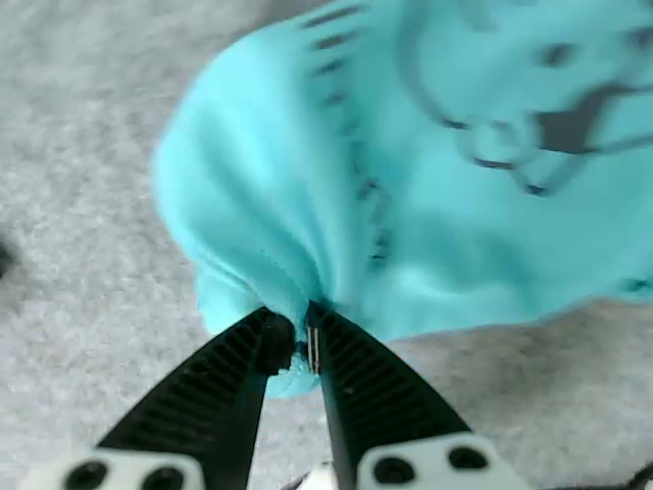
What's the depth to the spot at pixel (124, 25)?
Approx. 17.4 cm.
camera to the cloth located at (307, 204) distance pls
Approx. 16.3 cm.
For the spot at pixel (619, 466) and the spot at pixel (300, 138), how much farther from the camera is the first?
Approx. 12.9 cm.
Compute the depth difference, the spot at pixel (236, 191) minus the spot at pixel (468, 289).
Approx. -3.1 cm.
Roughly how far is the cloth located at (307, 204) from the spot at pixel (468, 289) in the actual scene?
Approx. 8.0 cm.
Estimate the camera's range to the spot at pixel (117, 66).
Approx. 18.1 cm.
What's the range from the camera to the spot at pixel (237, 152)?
Approx. 16.1 cm.
